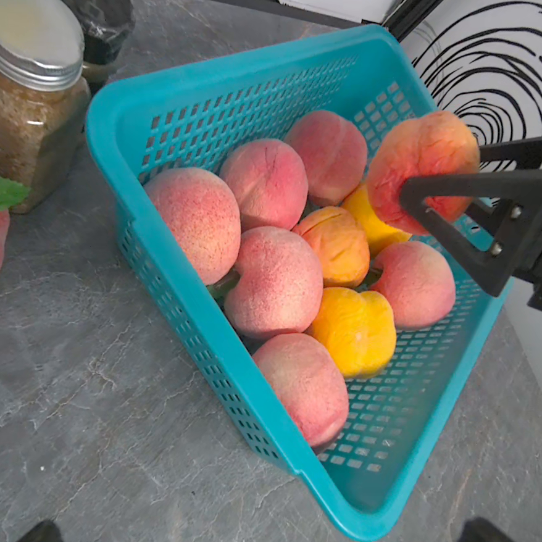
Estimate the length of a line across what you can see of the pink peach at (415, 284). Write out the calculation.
True size ≈ 7.1 cm
Edge pixels: (391, 245), (438, 320)
Size in pixels = √((438 − 391)² + (320 − 245)²) = 89 px
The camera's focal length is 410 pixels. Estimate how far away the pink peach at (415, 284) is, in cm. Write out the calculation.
Depth = focal length × true size / size in pixels = 410 × 7.1 / 89 = 32.7 cm
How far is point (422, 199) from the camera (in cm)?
24.9
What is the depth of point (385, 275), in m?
0.35
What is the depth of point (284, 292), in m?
0.28
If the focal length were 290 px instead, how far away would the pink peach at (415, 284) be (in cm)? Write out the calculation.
Depth = focal length × true size / size in pixels = 290 × 7.1 / 89 = 23.1 cm
